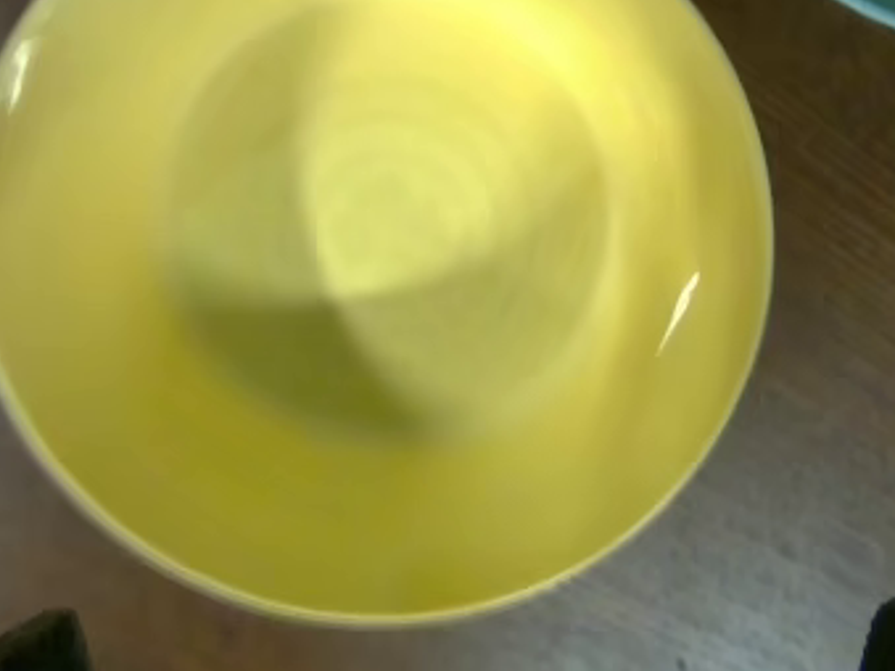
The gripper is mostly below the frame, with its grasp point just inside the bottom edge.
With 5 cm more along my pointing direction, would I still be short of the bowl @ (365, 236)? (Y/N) Y
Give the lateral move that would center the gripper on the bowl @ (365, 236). left by 2.4 cm
